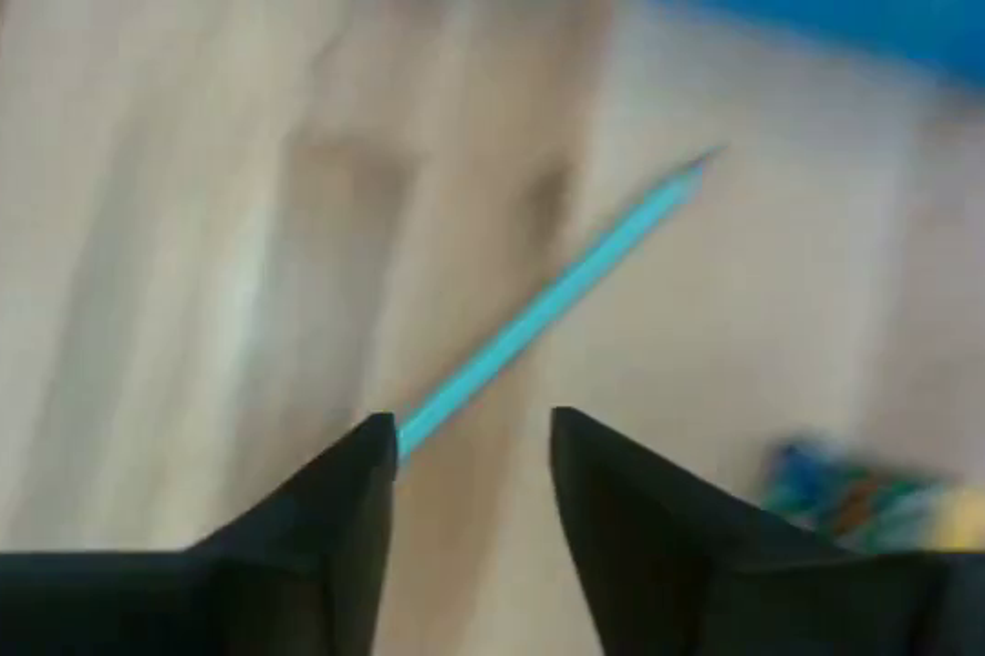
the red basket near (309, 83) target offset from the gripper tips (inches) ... Not visible.
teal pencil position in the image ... (546, 299)
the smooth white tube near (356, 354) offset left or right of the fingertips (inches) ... Not in frame.
